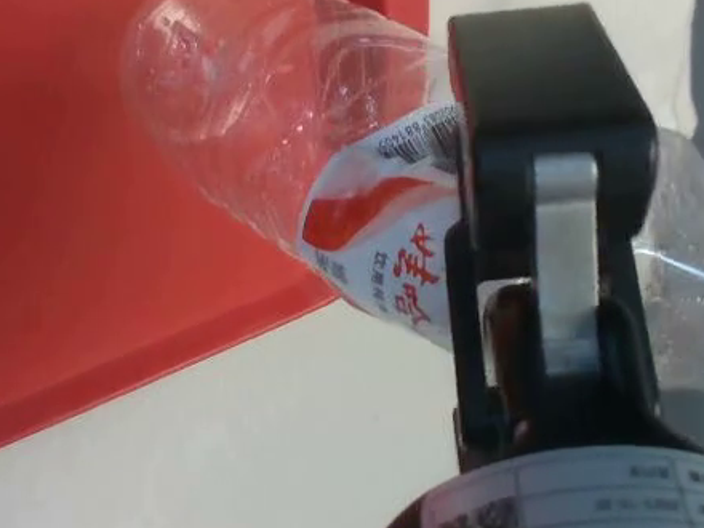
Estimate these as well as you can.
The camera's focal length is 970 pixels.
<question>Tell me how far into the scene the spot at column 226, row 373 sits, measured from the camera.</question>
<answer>46.3 centimetres</answer>
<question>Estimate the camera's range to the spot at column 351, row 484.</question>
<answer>56.4 centimetres</answer>
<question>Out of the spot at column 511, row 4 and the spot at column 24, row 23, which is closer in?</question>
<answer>The spot at column 24, row 23</answer>
